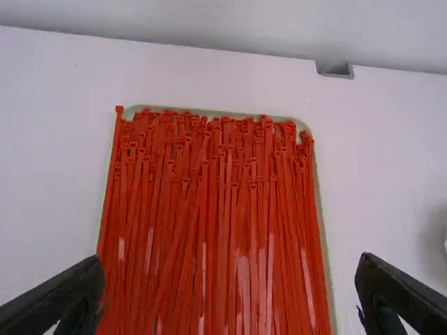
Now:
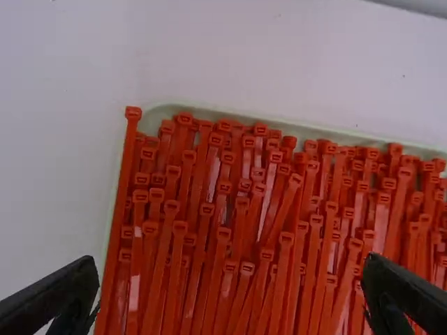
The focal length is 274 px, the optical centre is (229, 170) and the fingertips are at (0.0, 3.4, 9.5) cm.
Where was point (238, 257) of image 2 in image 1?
[179, 174]
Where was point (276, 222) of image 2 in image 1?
[199, 157]
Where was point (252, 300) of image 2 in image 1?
[190, 196]
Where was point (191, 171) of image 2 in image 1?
[151, 135]
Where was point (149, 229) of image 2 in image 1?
[130, 160]
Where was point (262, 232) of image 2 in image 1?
[192, 162]
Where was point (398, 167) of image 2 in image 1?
[265, 125]
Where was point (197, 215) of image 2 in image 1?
[155, 155]
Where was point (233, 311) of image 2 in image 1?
[179, 201]
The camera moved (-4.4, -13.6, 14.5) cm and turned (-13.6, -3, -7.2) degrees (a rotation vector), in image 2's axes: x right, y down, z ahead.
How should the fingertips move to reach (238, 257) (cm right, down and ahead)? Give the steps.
Same point in image 1: (179, 174)
Lens distortion: small
With the camera's turn undone = (179, 174) rotated by (13.6, 3, 7.2) degrees = (197, 103)
Disparity in y = 103 - 257 = -154 px
Pixels from centre = 103 - 170 = -67 px
Depth = (focal length * move down - pixels from centre * move ahead) / disparity = (274 * (-13.6) - (-67) * 14.5) / (-154) = (-3726.4 - (-971.5)) / (-154) = -2754.9 / (-154) = 17.9 cm
Right of the camera = (x - centre x) * depth / focal length = (238 - 229) * 17.9 / 274 = 0.6 cm
Down from the camera = (y - centre y) * depth / focal length = (257 - 170) * 17.9 / 274 = 5.7 cm
Offset = (right, down, depth) - fingertips = (0.6, 5.7, 17.9) - (0.0, 3.4, 9.5) = (0.6, 2.3, 8.4) cm
Would closing now pinch that exact spot? no
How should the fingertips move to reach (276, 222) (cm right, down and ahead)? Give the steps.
Same point in image 1: (199, 157)
Lens distortion: small
With the camera's turn undone = (199, 157) rotated by (13.6, 3, 7.2) degrees = (219, 87)
Disparity in y = 87 - 222 = -135 px
Pixels from centre = 87 - 170 = -83 px
Depth = (focal length * move down - pixels from centre * move ahead) / disparity = (274 * (-13.6) - (-83) * 14.5) / (-135) = (-3726.4 - (-1203.5)) / (-135) = -2522.9 / (-135) = 18.7 cm
Right of the camera = (x - centre x) * depth / focal length = (276 - 229) * 18.7 / 274 = 3.2 cm
Down from the camera = (y - centre y) * depth / focal length = (222 - 170) * 18.7 / 274 = 3.5 cm
Offset = (right, down, depth) - fingertips = (3.2, 3.5, 18.7) - (0.0, 3.4, 9.5) = (3.2, 0.1, 9.2) cm
Would closing now pinch that exact spot? no
